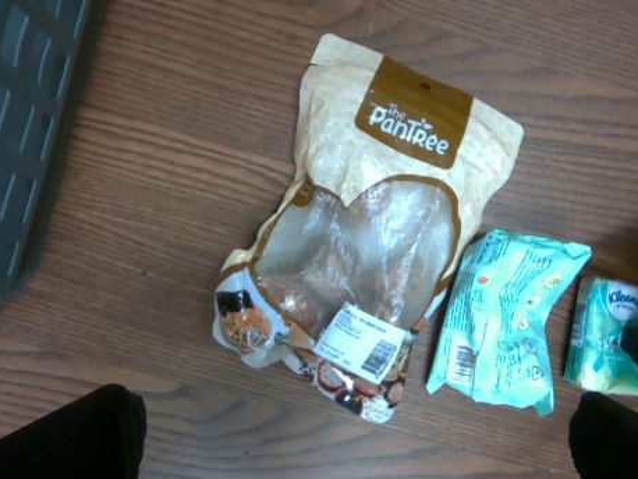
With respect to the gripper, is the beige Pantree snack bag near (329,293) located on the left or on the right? left
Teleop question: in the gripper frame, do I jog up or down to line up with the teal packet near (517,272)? down
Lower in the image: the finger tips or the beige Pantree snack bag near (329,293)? the finger tips
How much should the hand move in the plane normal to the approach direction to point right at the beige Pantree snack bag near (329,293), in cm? left 1.4 centimeters / down 7.2 centimeters
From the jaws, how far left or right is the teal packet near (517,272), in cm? right 10.4 centimeters
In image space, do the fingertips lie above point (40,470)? yes
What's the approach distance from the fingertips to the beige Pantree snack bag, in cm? 16.6 centimeters
